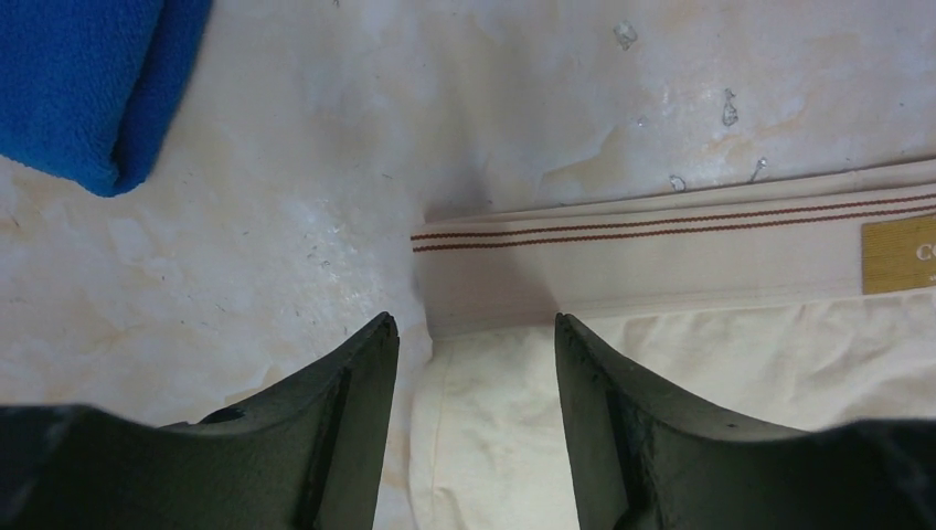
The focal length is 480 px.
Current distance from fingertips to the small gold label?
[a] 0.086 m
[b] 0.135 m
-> b
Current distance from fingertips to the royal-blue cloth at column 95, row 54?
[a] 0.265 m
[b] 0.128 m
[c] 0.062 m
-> b
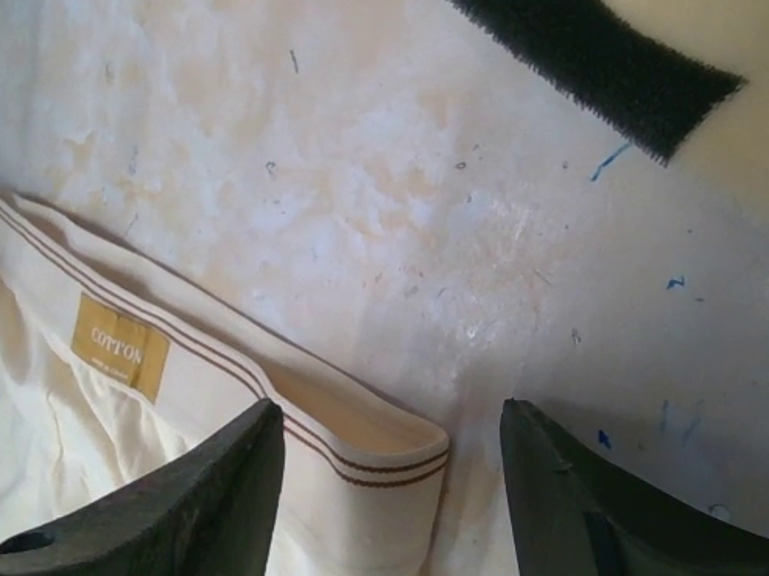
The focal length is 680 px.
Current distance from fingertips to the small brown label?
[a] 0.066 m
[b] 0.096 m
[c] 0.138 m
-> c
